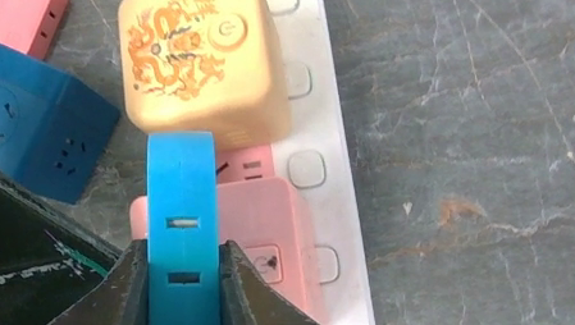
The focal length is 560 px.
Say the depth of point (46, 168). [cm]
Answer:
Maybe 24.6 cm.
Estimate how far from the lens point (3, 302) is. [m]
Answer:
Maybe 0.149 m.
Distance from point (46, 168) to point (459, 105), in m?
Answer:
About 0.197 m, straight-line.
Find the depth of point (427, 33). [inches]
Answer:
The depth is 11.4 in.
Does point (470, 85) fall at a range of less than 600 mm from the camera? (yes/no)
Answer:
Yes.
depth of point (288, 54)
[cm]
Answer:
Looks like 25.2 cm.
